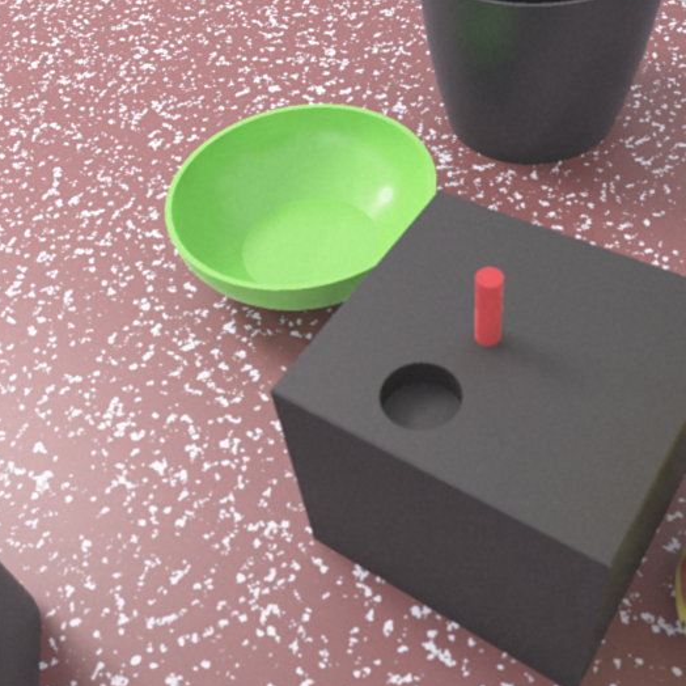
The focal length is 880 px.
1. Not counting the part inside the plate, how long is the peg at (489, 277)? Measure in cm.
2
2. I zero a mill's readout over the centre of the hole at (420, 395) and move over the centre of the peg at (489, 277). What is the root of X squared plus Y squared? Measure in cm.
2
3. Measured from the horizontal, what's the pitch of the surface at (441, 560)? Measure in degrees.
90
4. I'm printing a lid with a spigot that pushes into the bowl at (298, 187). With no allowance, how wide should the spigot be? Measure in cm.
8
